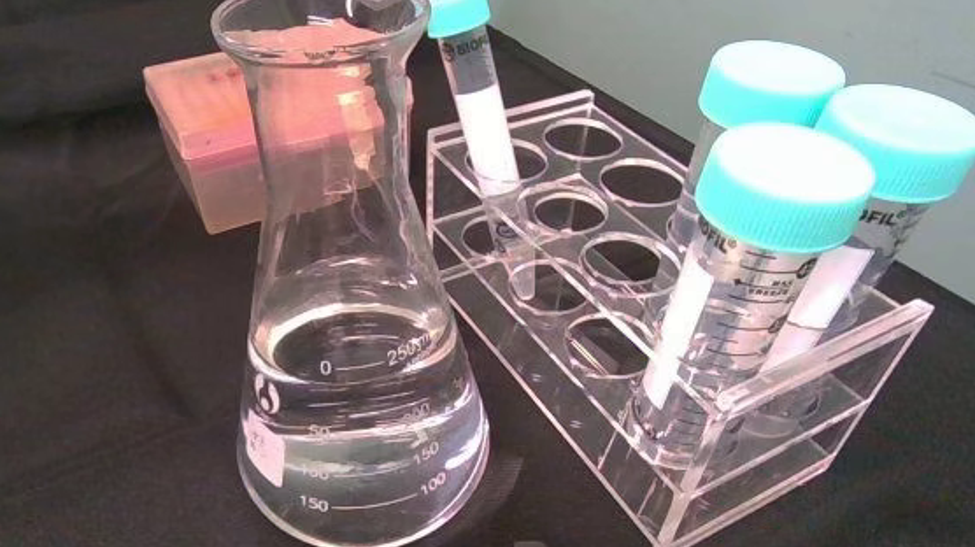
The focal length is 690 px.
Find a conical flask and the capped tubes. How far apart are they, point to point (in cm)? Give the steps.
Conical flask: pixel (355, 353), depth ≈ 18.0 cm
Capped tubes: pixel (767, 228), depth ≈ 14.6 cm
Difference in the image plane ≈ 9.4 cm
Depth difference = 18.0 - 14.6 = 3.4 cm
Distance = √(difference in the image plane² + depth difference²) = √(9.4² + 3.4²) = 10.0 cm
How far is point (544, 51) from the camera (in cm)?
90.5
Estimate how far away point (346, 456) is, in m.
0.192
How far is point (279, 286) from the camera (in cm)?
17.6
